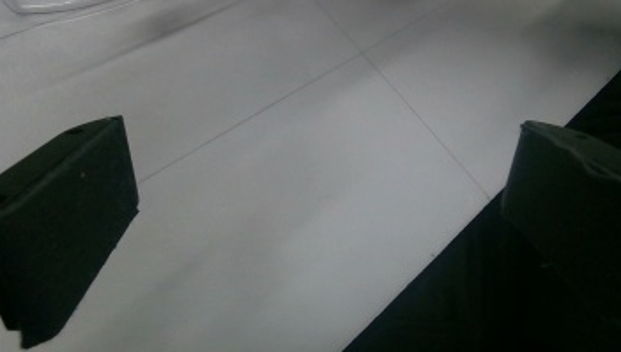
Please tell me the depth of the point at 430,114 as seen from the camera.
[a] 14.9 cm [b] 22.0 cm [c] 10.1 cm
[b] 22.0 cm
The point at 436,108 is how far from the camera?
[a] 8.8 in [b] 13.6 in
[a] 8.8 in
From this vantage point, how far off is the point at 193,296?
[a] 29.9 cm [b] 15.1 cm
[b] 15.1 cm
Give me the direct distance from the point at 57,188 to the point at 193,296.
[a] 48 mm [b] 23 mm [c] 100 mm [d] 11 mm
[c] 100 mm
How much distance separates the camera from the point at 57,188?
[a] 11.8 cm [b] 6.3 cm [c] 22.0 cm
[b] 6.3 cm
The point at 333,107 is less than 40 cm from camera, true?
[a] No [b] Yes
[b] Yes
